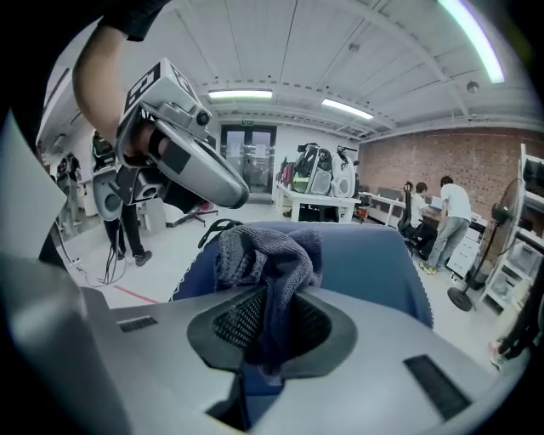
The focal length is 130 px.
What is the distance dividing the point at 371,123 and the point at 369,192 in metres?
2.145

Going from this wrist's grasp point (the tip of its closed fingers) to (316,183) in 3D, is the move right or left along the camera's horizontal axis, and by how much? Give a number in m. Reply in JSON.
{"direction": "right", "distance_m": 0.338}

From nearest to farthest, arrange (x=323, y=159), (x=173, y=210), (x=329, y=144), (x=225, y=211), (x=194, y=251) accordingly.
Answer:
(x=323, y=159) < (x=194, y=251) < (x=173, y=210) < (x=225, y=211) < (x=329, y=144)

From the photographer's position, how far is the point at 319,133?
399.2cm

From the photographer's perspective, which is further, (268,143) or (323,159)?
(268,143)

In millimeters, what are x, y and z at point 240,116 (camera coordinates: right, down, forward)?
(-1090, -3239, 3392)

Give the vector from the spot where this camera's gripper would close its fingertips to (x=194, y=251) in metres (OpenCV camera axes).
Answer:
(-1.016, 0.359, 1.358)

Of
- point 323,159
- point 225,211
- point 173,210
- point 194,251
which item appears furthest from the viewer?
point 225,211

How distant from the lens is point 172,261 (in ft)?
3.979

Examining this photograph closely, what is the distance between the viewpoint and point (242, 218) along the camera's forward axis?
9.079ft

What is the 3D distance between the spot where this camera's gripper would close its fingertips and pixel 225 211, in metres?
3.264

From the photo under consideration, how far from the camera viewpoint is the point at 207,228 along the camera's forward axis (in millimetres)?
2092

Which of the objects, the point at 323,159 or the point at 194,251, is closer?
the point at 323,159

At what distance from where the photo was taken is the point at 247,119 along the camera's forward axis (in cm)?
343.9

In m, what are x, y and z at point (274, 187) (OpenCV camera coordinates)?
(-0.013, -1.135, 4.565)

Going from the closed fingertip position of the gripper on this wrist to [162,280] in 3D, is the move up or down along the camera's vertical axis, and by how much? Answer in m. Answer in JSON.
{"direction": "down", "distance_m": 0.544}

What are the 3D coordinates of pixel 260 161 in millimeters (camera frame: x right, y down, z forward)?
(-493, -2012, 4313)

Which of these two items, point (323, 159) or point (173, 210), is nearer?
point (323, 159)

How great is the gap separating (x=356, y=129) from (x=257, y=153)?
345.9 centimetres

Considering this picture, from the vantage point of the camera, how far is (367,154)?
11.777 feet

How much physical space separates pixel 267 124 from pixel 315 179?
422.4 centimetres

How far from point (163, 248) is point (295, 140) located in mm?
4700

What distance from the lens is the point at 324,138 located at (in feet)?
13.224

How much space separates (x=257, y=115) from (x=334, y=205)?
4107 millimetres

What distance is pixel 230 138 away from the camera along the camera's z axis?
4.032 meters

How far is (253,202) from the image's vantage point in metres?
4.397

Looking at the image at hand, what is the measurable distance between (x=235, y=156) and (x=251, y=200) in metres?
1.669
